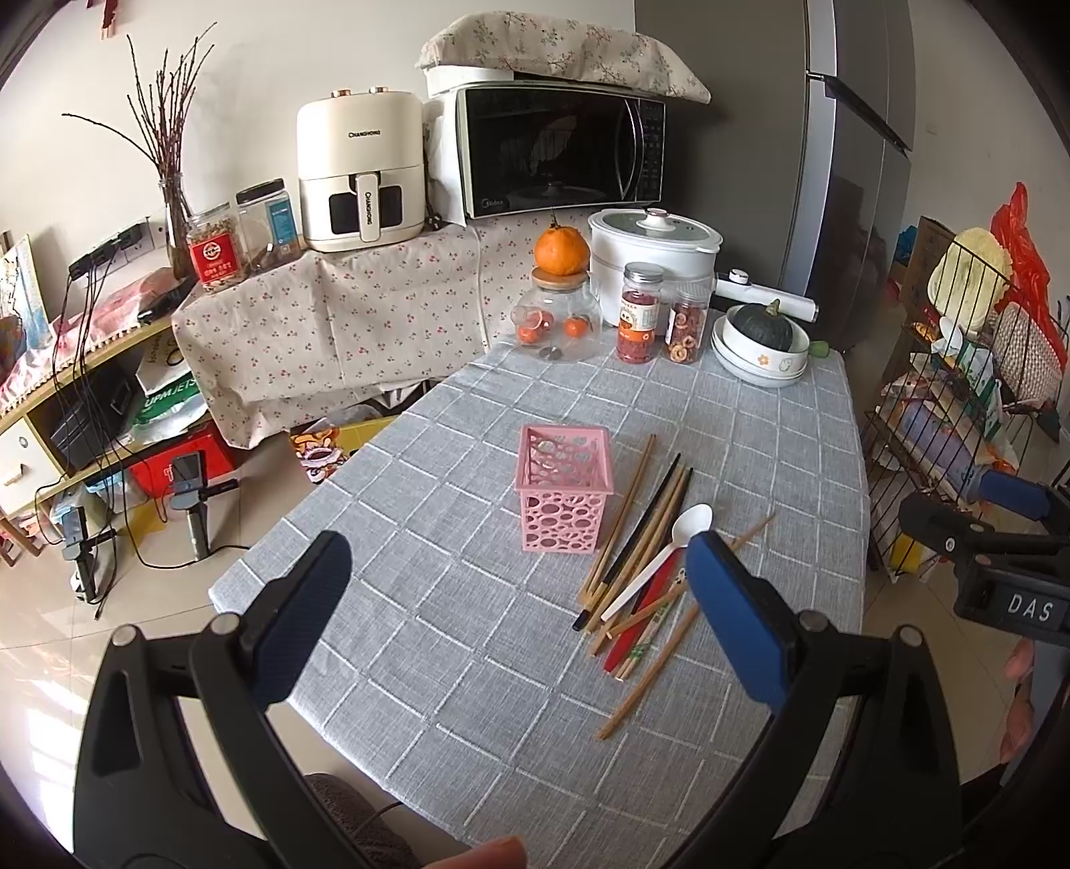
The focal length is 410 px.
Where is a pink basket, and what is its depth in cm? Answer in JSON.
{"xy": [548, 514], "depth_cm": 33.4}
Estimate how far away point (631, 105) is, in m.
0.608
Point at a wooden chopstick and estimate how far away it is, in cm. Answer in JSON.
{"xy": [592, 580], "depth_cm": 34.6}
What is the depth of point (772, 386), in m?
0.538
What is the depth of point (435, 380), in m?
0.810
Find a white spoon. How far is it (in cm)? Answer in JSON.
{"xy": [696, 520], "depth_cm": 37.5}
